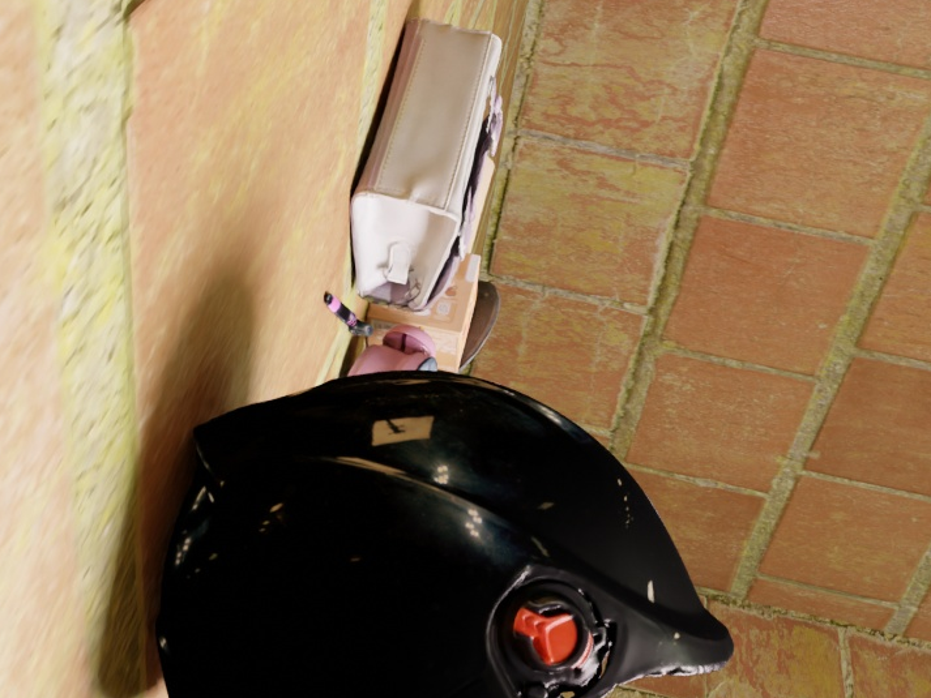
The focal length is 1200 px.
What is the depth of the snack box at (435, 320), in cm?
117.1
